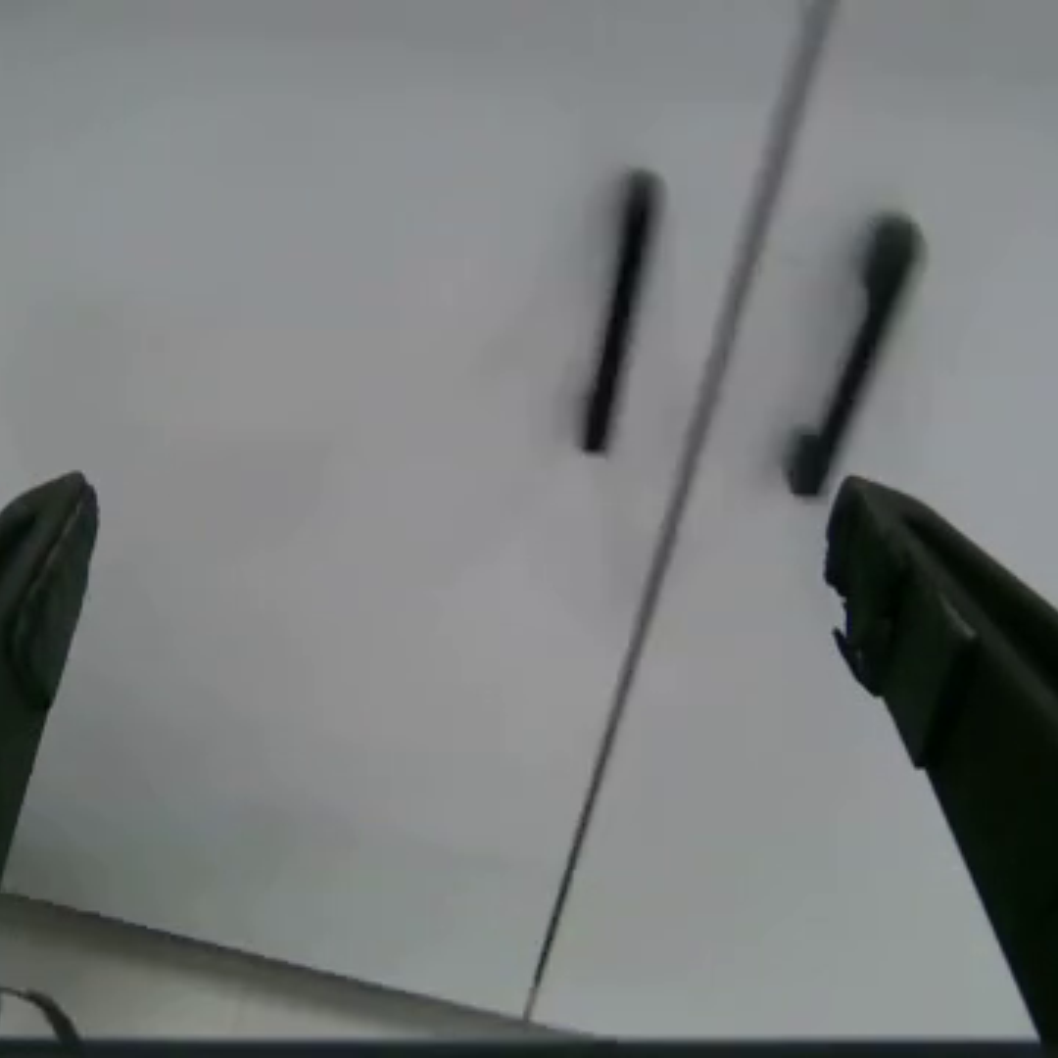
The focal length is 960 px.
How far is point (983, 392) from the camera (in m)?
0.37
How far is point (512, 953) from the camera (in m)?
0.67
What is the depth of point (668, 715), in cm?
50.6
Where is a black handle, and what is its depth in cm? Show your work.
Position in the image: (621, 310)
Edges: (596, 449), (644, 171)
Apparent size = sqrt((644 - 596)^2 + (449 - 171)^2) = 282 px
True size ≈ 10.9 cm
Depth = focal length * true size / apparent size = 960 * 10.9 / 282 = 37.1 cm
